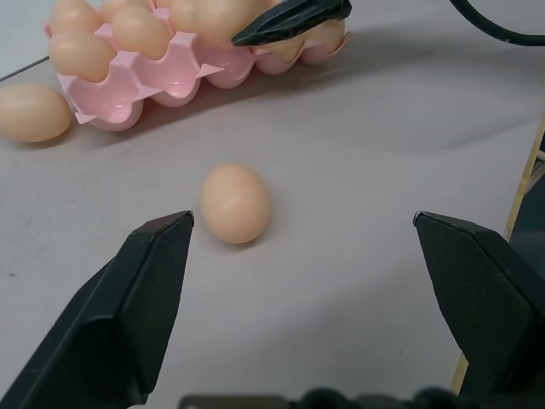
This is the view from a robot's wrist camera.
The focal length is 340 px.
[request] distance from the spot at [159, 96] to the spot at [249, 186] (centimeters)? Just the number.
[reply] 10.6
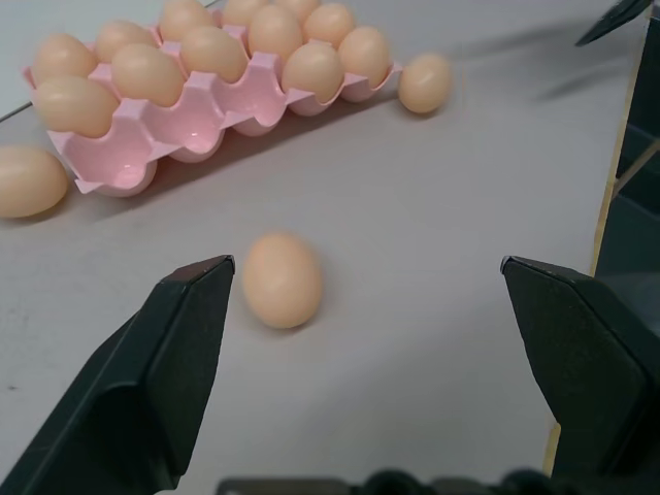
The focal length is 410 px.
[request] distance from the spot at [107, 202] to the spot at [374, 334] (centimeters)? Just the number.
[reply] 17.5
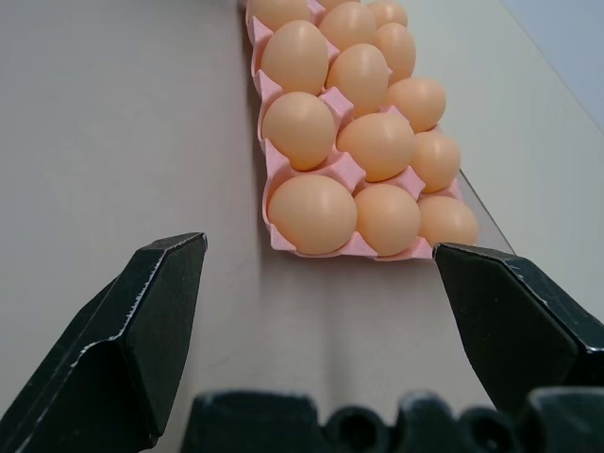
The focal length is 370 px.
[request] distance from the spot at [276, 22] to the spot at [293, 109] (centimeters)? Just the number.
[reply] 7.8
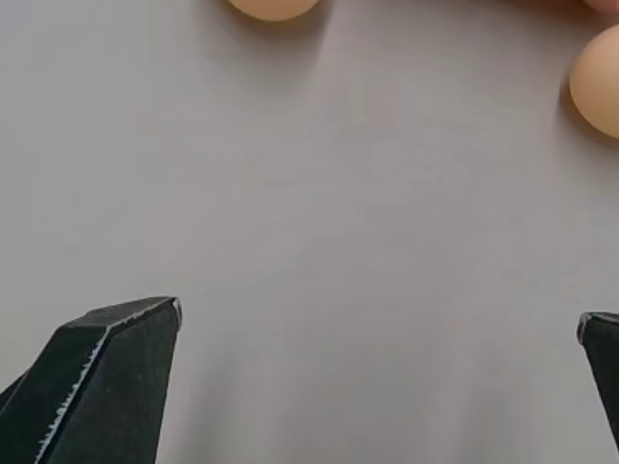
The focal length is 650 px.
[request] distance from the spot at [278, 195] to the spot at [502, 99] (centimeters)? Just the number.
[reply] 8.5
